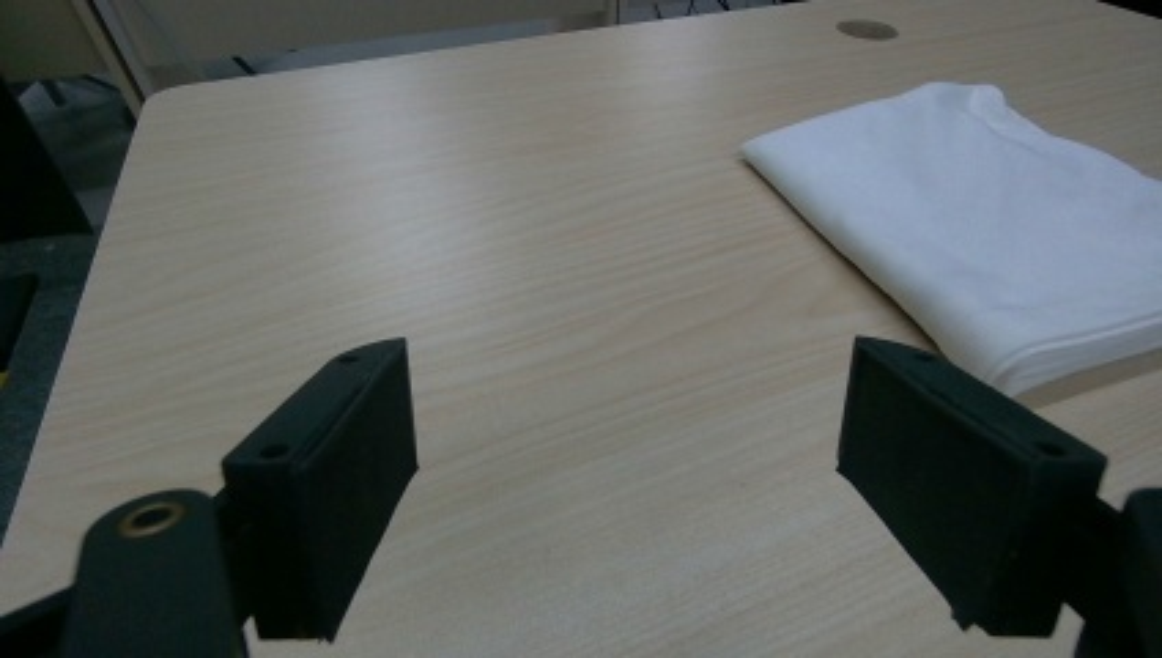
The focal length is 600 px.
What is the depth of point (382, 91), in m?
0.406
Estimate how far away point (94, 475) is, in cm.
19.2
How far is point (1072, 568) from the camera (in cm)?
6.6
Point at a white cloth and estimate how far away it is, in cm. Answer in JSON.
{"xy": [987, 228], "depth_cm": 26.0}
